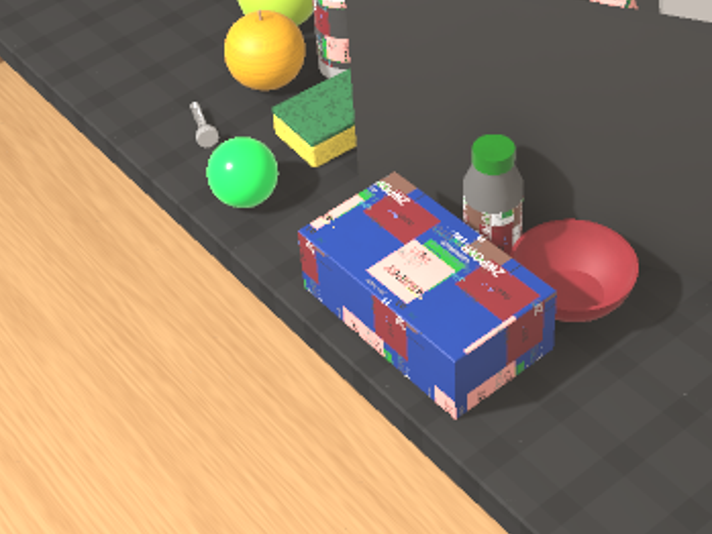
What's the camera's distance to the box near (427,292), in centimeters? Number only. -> 94.2
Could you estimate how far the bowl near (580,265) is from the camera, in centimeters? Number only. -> 102.8
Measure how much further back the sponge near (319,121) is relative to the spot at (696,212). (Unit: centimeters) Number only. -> 15.0
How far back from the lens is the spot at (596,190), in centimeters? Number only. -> 99.9
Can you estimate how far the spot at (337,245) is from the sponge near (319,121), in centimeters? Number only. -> 18.4
